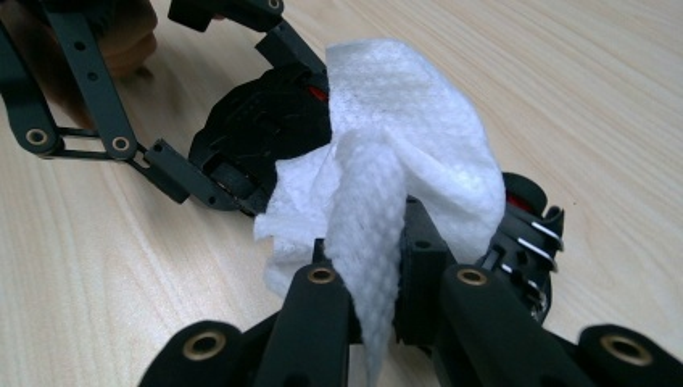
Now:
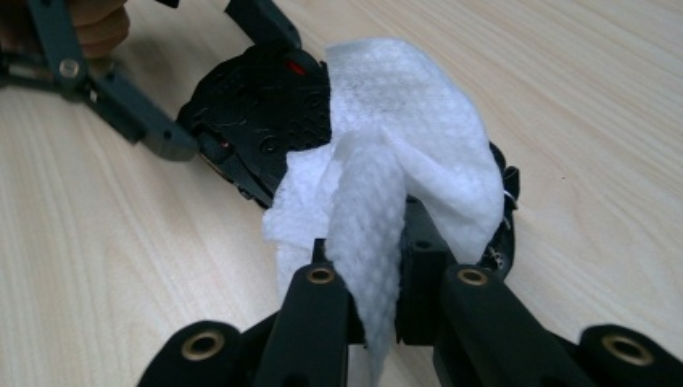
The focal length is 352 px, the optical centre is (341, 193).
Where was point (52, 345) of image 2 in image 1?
[42, 362]
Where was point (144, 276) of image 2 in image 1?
[147, 288]
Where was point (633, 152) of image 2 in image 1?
[639, 181]
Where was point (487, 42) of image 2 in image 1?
[497, 66]
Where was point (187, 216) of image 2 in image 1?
[195, 226]
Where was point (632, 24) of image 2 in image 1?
[631, 59]
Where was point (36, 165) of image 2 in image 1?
[28, 163]
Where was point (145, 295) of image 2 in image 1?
[149, 309]
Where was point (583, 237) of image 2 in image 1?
[596, 263]
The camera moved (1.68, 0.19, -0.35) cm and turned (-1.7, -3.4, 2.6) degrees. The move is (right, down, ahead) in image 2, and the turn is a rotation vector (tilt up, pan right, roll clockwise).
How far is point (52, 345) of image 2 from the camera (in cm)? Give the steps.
Same point in image 1: (42, 362)
Lens distortion: small
Corrected for the turn = (42, 362) rotated by (1.7, 3.4, -2.6) degrees = (87, 354)
Parallax in x = 87 − 52 = 35 px
Pixels from centre = 87 − 341 = -254 px
Depth = (focal length × move right − pixels from centre × move ahead) / parallax = (352 × 1.68 − (-254) × (-0.35)) / 35 = (591.36 − 88.9) / 35 = 502.46 / 35 = 14.4 cm
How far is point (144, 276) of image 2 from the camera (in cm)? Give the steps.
Same point in image 1: (147, 288)
Lens distortion: small
Corrected for the turn = (147, 288) rotated by (1.7, 3.4, -2.6) degrees = (179, 282)
Parallax in x = 179 − 144 = 35 px
Pixels from centre = 179 − 341 = -162 px
Depth = (focal length × move right − pixels from centre × move ahead) / parallax = (352 × 1.68 − (-162) × (-0.35)) / 35 = (591.36 − 56.7) / 35 = 534.66 / 35 = 15.3 cm
